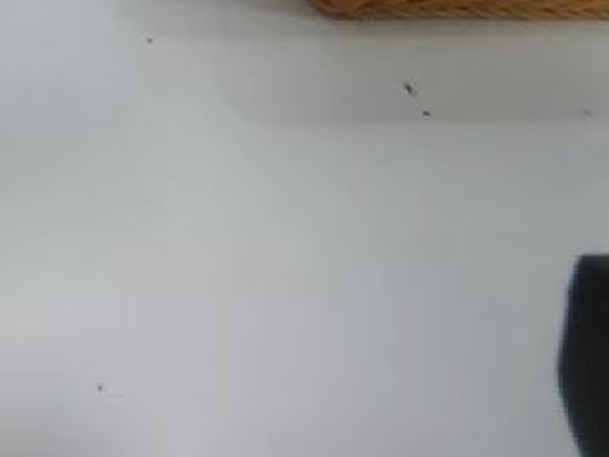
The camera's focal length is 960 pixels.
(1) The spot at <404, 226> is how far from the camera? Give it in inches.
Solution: Approximately 13.7in.
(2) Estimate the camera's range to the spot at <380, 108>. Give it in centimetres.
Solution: The camera is 37.4cm from the spot at <380, 108>.
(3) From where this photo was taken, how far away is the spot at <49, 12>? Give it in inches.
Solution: The spot at <49, 12> sits about 14.9in away.
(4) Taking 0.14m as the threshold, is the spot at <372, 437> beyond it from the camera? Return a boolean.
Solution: true
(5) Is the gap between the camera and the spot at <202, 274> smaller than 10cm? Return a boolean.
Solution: false
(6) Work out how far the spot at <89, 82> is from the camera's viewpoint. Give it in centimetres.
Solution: I'd estimate 36.4cm.
